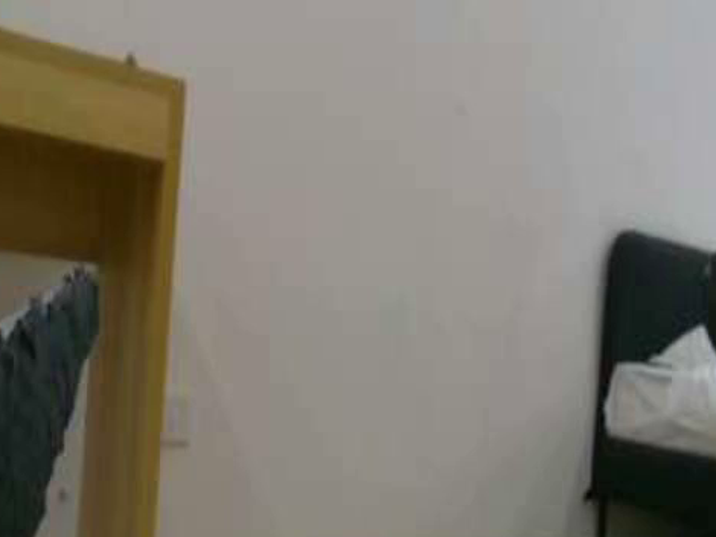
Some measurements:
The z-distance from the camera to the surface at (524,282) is 217.7 cm.
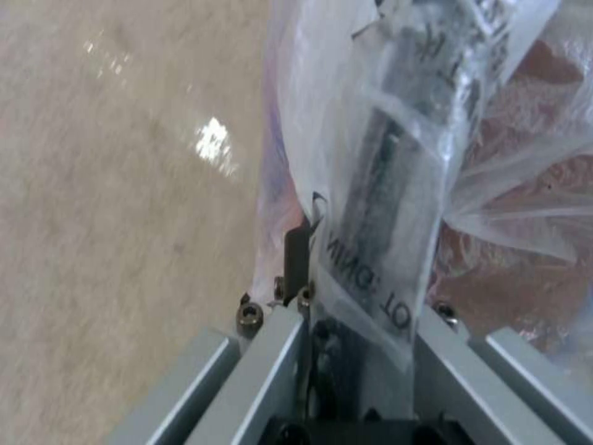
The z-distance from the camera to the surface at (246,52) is 44.9 cm.
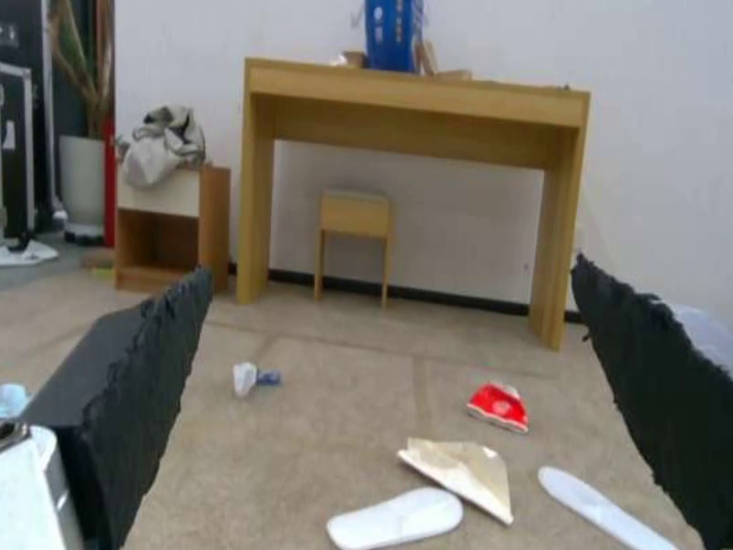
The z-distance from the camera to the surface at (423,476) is 94.5 cm.
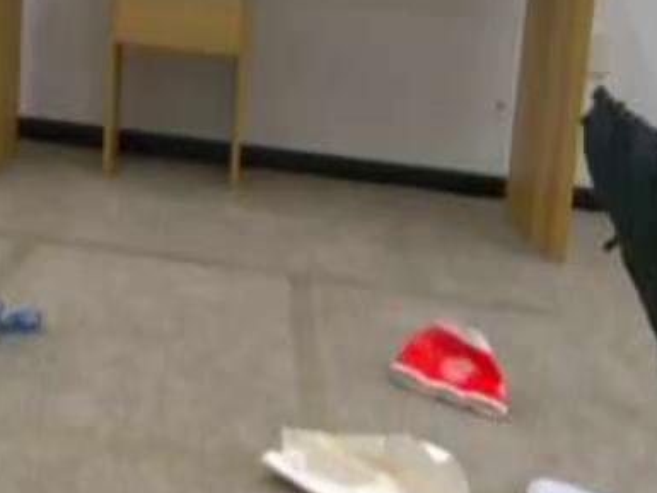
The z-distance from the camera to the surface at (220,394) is 115.8 cm.
